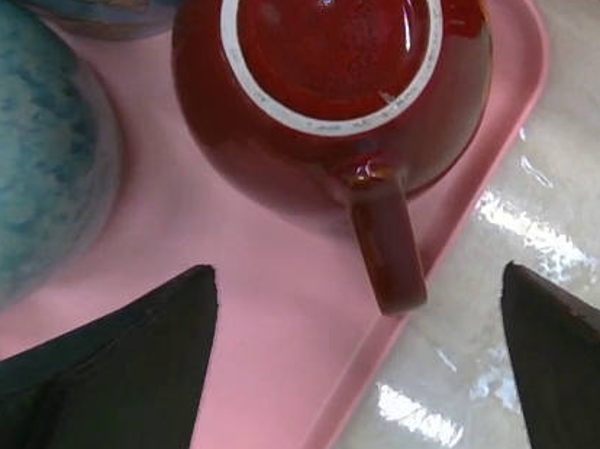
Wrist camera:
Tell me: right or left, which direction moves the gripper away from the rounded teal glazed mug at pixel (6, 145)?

right

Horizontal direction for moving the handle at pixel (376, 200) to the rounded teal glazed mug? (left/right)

left

